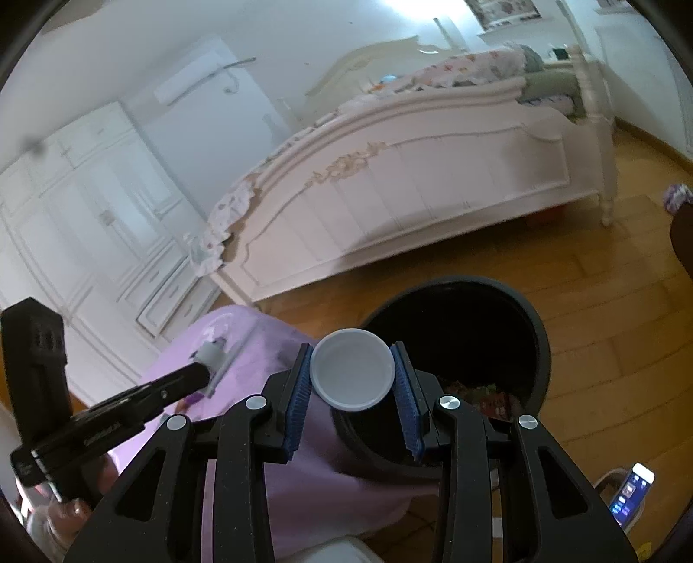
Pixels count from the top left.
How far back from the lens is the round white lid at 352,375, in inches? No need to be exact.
I'd say 4in.

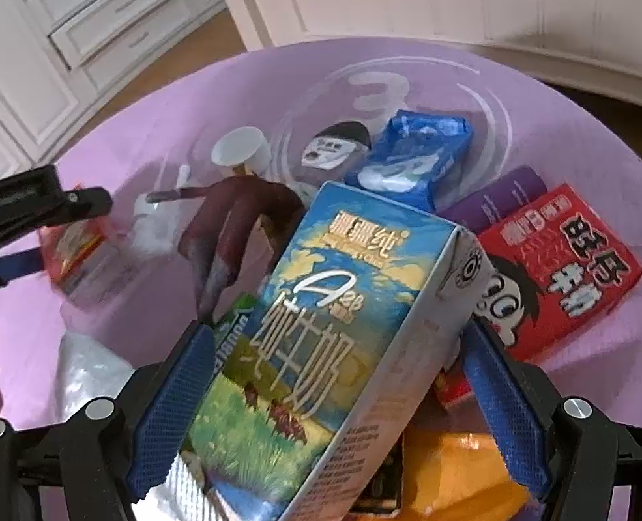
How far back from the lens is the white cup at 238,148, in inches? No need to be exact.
I'd say 10in.

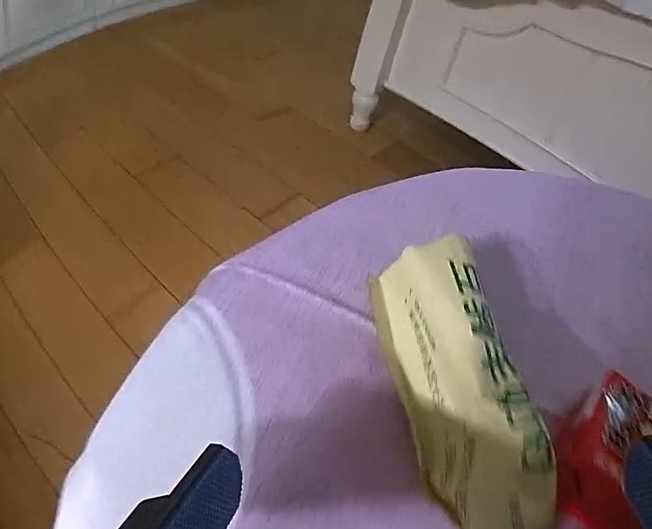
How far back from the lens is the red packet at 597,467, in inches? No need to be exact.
I'd say 5in.

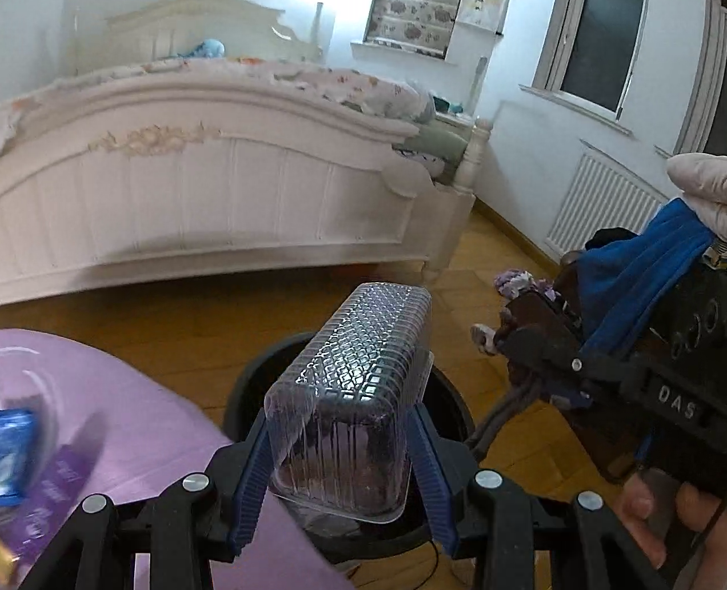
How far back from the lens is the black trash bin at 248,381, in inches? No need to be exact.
I'd say 14in.

